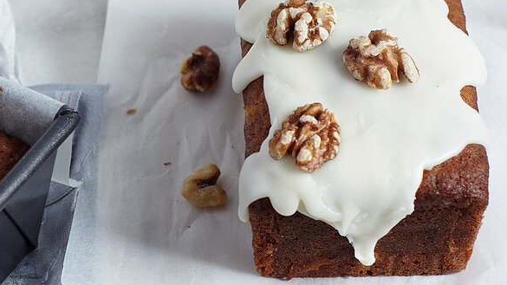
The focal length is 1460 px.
Would the walnut piece located at column 378, row 60 go between two walls 5 centimeters apart?
yes
the depth at the walnut piece located at column 378, row 60?
62.7 centimeters
Estimate the distance that separates the glazed loaf cake located at column 432, row 201 and the walnut piece located at column 378, row 60.
6.4 centimeters
